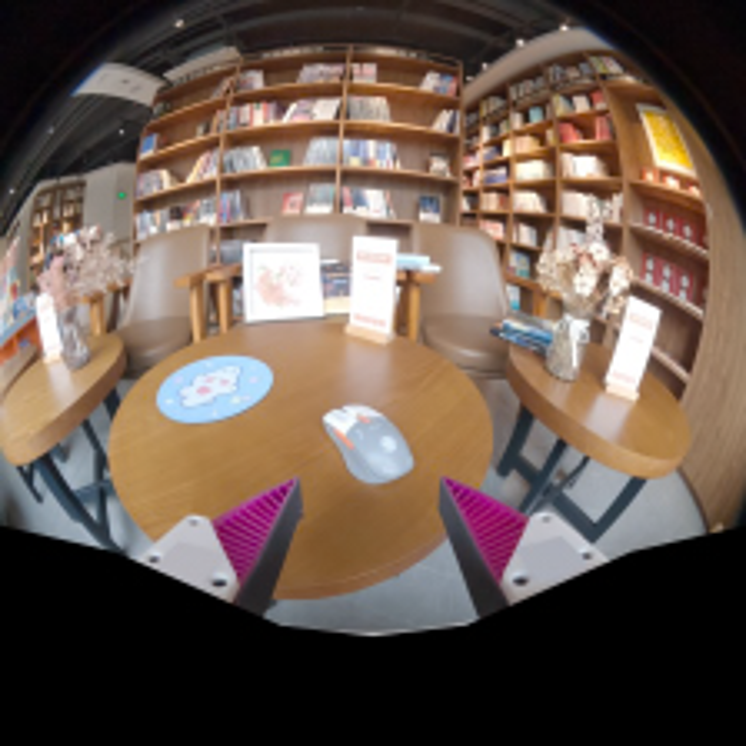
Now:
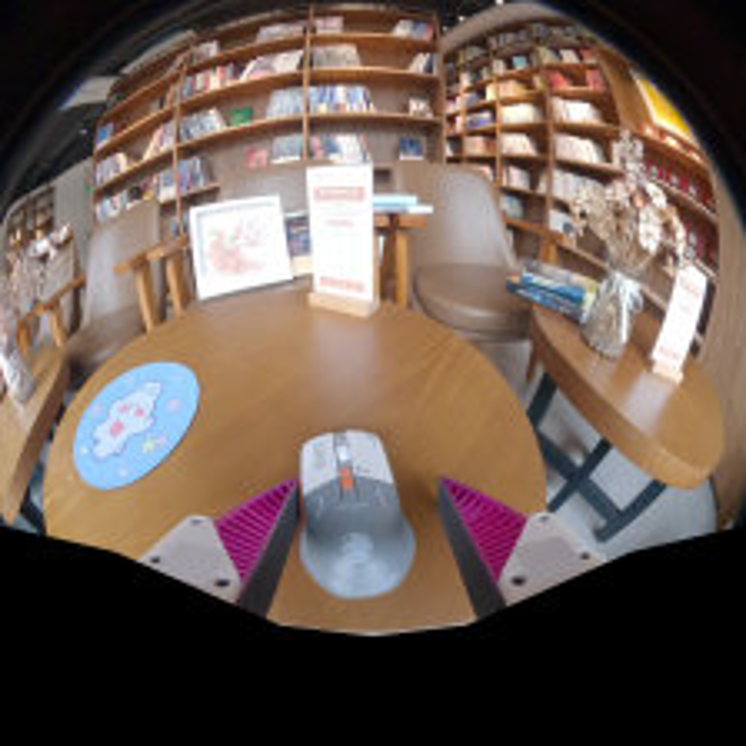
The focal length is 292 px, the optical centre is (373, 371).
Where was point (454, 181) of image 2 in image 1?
[463, 242]
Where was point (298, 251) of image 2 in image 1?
[329, 293]
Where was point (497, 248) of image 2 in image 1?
[496, 302]
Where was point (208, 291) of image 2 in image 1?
[253, 316]
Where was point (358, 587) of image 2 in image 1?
[377, 462]
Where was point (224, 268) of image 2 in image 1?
[268, 299]
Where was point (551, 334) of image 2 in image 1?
[519, 365]
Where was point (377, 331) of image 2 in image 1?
[392, 353]
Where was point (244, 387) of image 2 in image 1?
[305, 375]
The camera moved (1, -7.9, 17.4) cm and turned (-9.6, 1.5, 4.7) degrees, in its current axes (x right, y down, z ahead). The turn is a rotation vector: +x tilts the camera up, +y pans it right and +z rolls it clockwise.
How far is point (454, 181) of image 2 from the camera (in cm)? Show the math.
Same point in image 1: (463, 242)
Lens distortion: too large to triangulate
Depth ≈ 91.3 cm
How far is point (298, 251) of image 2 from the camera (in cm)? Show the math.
Same point in image 1: (329, 293)
Lens distortion: too large to triangulate
Depth ≈ 82.5 cm
